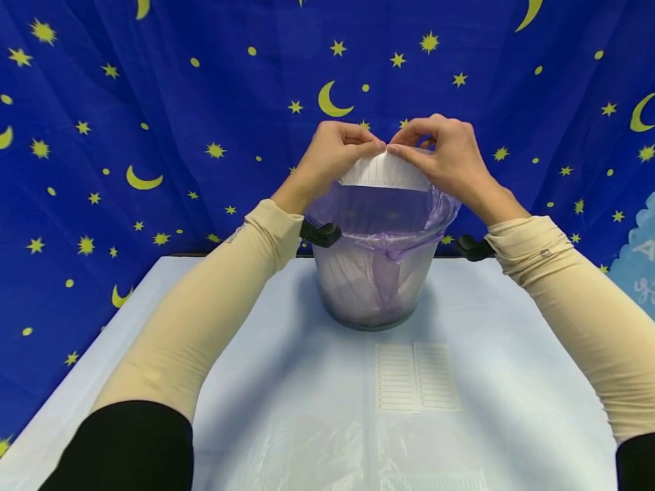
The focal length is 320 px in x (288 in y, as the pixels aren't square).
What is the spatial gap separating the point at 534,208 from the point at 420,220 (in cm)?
36.1

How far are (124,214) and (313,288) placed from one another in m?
0.45

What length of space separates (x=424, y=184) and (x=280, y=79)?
1.174ft

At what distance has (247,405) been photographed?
54.1 cm

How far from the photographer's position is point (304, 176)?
0.38 metres

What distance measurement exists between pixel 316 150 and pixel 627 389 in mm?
399

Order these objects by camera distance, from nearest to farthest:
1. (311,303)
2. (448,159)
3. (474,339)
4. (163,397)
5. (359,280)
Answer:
1. (163,397)
2. (448,159)
3. (359,280)
4. (474,339)
5. (311,303)

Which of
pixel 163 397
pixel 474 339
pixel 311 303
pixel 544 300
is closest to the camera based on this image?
pixel 163 397

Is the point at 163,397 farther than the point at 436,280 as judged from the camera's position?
No

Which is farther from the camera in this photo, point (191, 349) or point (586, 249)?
point (586, 249)

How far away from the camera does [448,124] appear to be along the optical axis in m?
0.36

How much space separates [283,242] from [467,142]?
242 mm

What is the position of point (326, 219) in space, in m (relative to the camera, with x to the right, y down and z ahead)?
(-0.001, -0.056, 0.623)

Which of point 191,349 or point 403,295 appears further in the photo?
point 403,295

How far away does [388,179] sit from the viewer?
0.44m

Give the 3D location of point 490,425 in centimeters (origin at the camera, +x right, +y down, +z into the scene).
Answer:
(25.5, 31.4, 48.2)

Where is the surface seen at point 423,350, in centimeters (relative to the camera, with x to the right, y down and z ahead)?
(18.2, 22.3, 59.8)

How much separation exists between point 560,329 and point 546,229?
0.11 metres

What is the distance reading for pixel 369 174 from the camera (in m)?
0.44

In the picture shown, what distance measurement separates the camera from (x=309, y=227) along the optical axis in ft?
1.29

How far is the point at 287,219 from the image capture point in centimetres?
36.4

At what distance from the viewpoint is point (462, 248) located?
0.39 meters

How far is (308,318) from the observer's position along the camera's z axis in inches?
26.74
